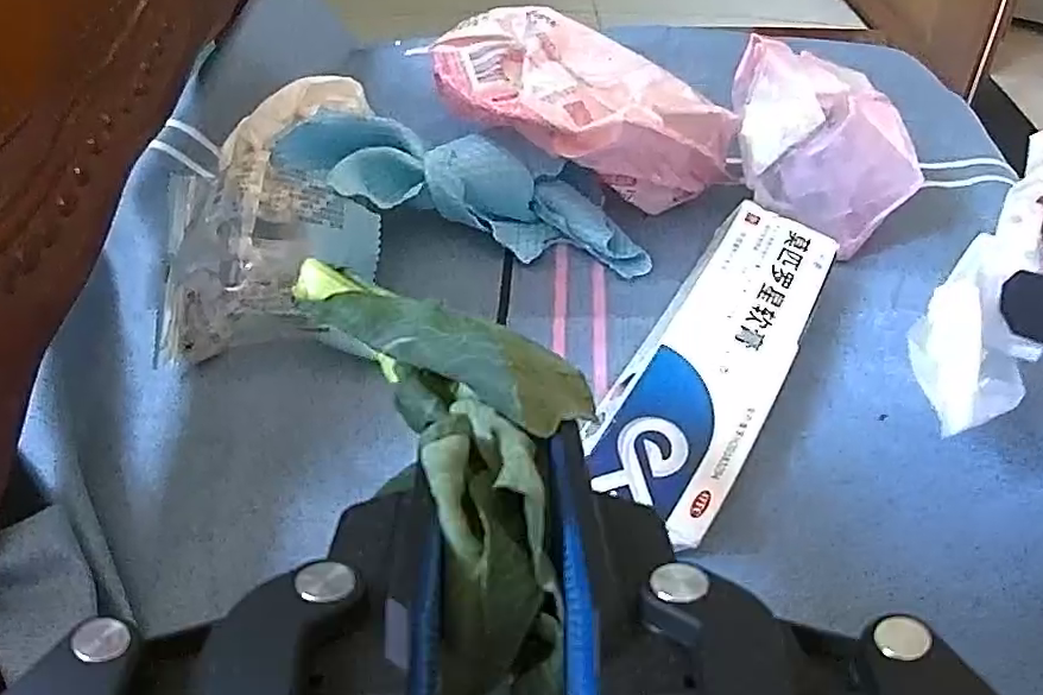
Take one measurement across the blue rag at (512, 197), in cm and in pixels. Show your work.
True size ~ 13.4 cm
Opposite edges: (304, 120), (635, 244)
Size in the image = sqrt((635 - 304)**2 + (244 - 120)**2) = 353 px
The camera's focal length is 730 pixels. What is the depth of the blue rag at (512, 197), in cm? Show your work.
Distance = focal length * true size / size in the image = 730 * 13.4 / 353 = 27.7 cm
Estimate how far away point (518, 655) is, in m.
0.094
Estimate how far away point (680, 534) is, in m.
0.180
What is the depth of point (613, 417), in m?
0.208
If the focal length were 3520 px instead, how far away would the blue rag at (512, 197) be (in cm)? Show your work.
Distance = focal length * true size / size in the image = 3520 * 13.4 / 353 = 133.6 cm
